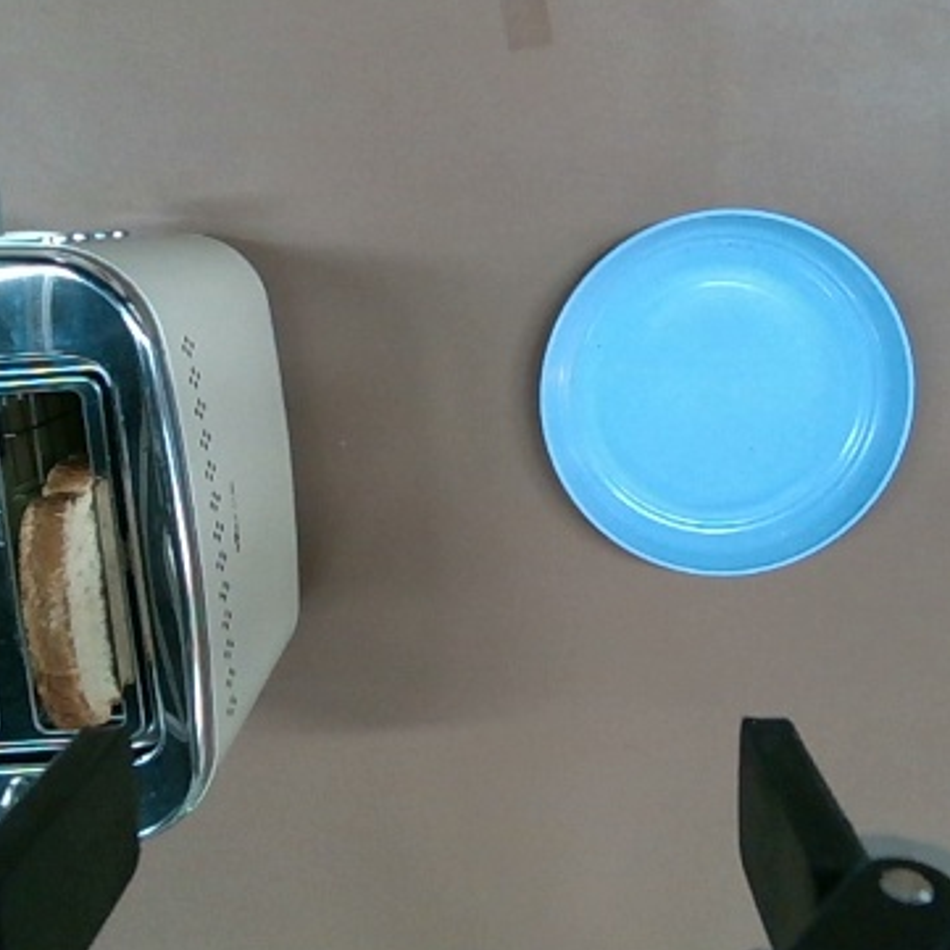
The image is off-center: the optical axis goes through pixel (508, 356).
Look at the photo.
Determine where the toaster lies with respect to the gripper's fingertips, reporting x, y, z in mm with camera axes x right, y down, z forward. -> (-137, -64, 220)
